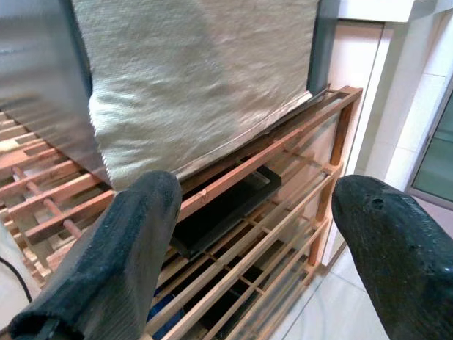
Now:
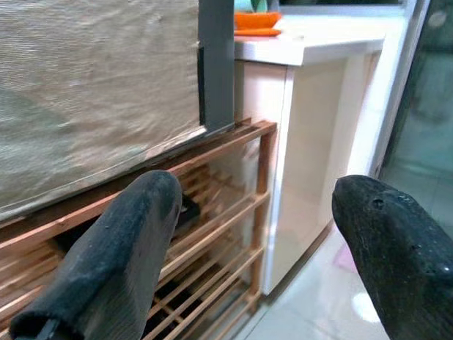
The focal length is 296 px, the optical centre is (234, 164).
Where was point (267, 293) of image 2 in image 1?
[326, 263]
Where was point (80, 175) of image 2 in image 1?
[218, 143]
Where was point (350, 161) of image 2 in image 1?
[403, 132]
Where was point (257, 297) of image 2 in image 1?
[315, 267]
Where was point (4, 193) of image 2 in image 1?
[160, 163]
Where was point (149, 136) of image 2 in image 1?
[271, 101]
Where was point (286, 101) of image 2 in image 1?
[376, 65]
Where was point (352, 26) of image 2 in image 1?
out of view
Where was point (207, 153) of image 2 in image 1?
[310, 121]
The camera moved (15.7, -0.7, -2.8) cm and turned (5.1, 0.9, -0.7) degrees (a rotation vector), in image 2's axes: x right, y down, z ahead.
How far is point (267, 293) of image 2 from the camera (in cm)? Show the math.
In image 1: (326, 263)
Lens distortion: small
With the camera's turn undone = (326, 263) rotated by (-5.1, -0.9, 0.7) degrees = (323, 294)
Parallax in x = 323 - 267 = 56 px
Pixels from centre = 323 - 234 = 89 px
Depth = (focal length × move right - pixels from centre × move ahead) / parallax = (296 × 15.7 - 89 × (-2.8)) / 56 = (4647.2 - (-249.2)) / 56 = 4896.4 / 56 = 87.4 cm
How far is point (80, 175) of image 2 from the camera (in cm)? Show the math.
In image 1: (218, 143)
Lens distortion: small
With the camera's turn undone = (218, 143) rotated by (-5.1, -0.9, 0.7) degrees = (213, 169)
Parallax in x = 213 - 80 = 133 px
Pixels from centre = 213 - 234 = -21 px
Depth = (focal length × move right - pixels from centre × move ahead) / parallax = (296 × 15.7 - (-21) × (-2.8)) / 133 = (4647.2 - 58.8) / 133 = 4588.4 / 133 = 34.5 cm
